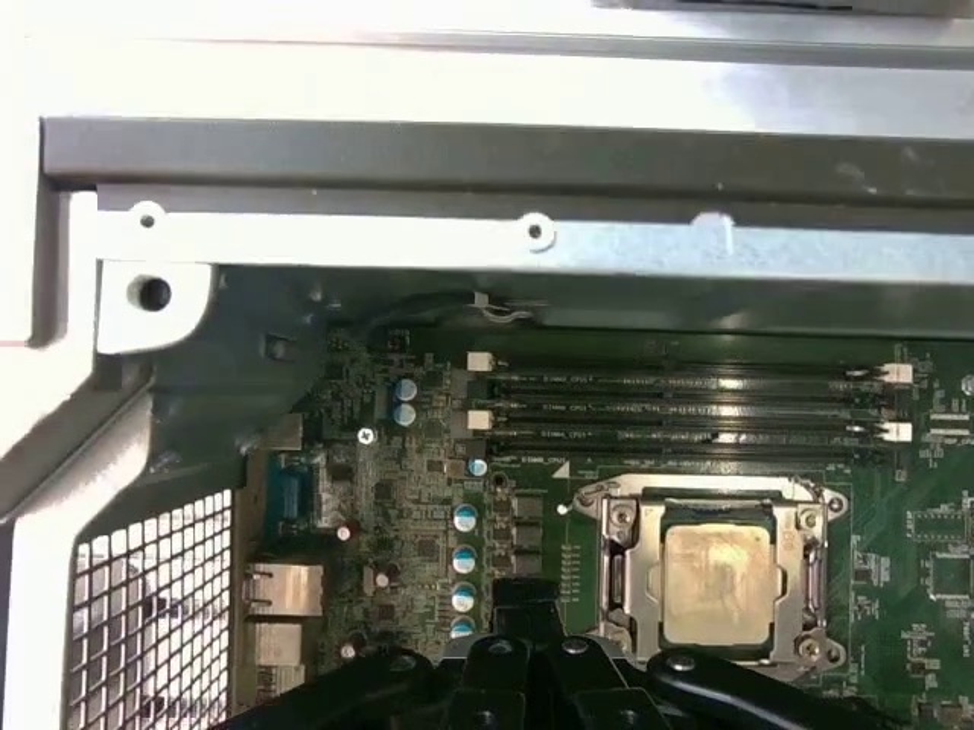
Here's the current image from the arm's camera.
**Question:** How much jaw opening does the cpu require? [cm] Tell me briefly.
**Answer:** I'd put it at 4.1 cm.

